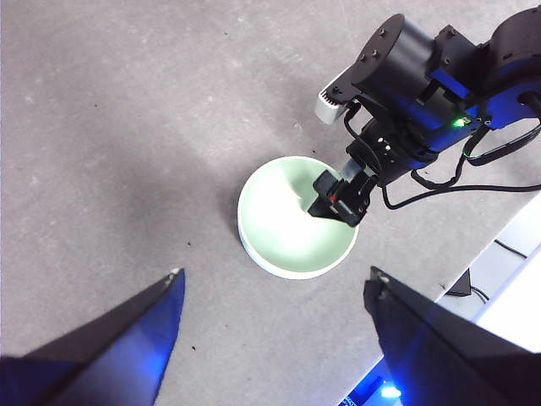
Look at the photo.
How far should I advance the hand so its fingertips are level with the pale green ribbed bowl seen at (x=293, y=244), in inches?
12.5 inches
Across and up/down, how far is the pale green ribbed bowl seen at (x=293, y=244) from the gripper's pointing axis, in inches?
right: 0.8 inches, then down: 5.7 inches
